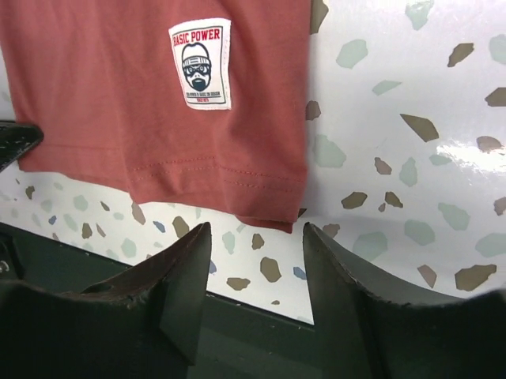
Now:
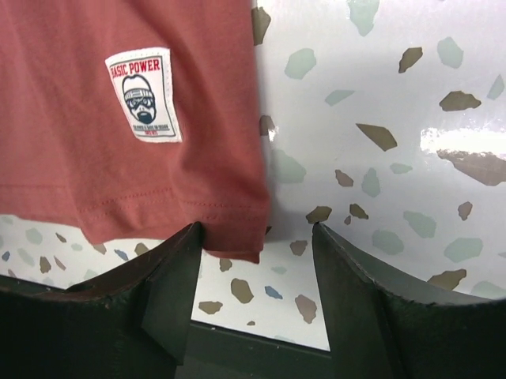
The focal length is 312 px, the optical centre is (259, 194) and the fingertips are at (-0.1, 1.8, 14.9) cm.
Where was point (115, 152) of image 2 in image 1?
[166, 118]
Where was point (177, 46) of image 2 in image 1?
[238, 18]
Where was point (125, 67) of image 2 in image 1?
[187, 35]
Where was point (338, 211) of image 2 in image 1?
[374, 197]
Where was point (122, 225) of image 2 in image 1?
[165, 188]
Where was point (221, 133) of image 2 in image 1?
[270, 104]
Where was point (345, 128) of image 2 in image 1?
[389, 117]
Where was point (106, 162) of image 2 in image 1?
[157, 126]
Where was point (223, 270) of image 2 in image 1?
[254, 248]
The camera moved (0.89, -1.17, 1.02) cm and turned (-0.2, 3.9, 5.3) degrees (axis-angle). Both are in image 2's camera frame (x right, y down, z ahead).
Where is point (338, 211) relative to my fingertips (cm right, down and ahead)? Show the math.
Same point in image 1: (374, 197)
Lens distortion: small
Corrected for the turn = (374, 197) rotated by (0.2, -3.9, -5.3) degrees = (350, 186)
Parallax in y = 186 − 211 = -25 px
Pixels from centre = 186 − 194 = -8 px
Depth = (focal length × move down − pixels from centre × move ahead) / parallax = (312 × (-1.17) − (-8) × 1.02) / (-25) = (-365.04 − (-8.16)) / (-25) = -356.88 / (-25) = 14.3 cm
Right of the camera = (x − centre x) × depth / focal length = (338 − 259) × 14.3 / 312 = 3.6 cm
Down from the camera = (y − centre y) × depth / focal length = (211 − 194) × 14.3 / 312 = 0.8 cm
From the fingertips = (right, down, depth) − fingertips = (3.6, 0.8, 14.3) − (-0.1, 1.8, 14.9) = (3.7, -1.0, -0.6) cm
Between the fingers? maybe
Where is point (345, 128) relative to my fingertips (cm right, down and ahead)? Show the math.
Same point in image 1: (389, 117)
Lens distortion: small
Corrected for the turn = (389, 117) rotated by (0.2, -3.9, -5.3) degrees = (357, 107)
Parallax in y = 107 − 128 = -21 px
Pixels from centre = 107 − 194 = -87 px
Depth = (focal length × move down − pixels from centre × move ahead) / parallax = (312 × (-1.17) − (-87) × 1.02) / (-21) = (-365.04 − (-88.74)) / (-21) = -276.3 / (-21) = 13.2 cm
Right of the camera = (x − centre x) × depth / focal length = (345 − 259) × 13.2 / 312 = 3.6 cm
Down from the camera = (y − centre y) × depth / focal length = (128 − 194) × 13.2 / 312 = -2.8 cm
From the fingertips = (right, down, depth) − fingertips = (3.6, -2.8, 13.2) − (-0.1, 1.8, 14.9) = (3.7, -4.6, -1.7) cm
Between the fingers? no
